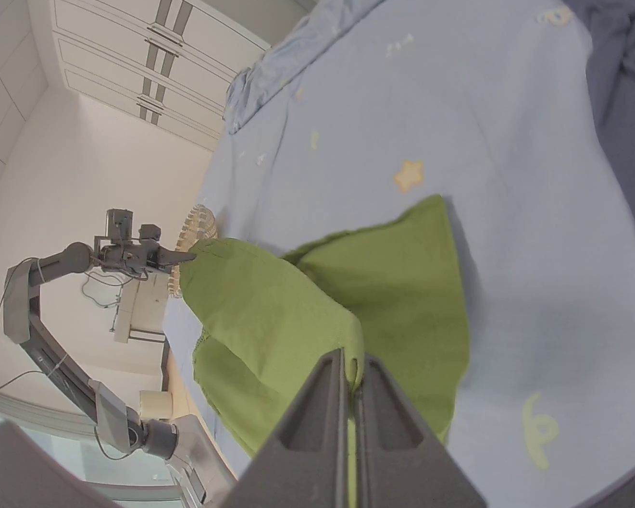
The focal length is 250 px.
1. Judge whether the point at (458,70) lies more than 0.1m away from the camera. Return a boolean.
true
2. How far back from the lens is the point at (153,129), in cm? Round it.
199
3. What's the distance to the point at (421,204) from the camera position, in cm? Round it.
19
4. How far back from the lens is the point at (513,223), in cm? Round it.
14
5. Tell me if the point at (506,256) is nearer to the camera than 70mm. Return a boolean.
false
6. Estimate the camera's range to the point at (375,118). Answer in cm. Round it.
28
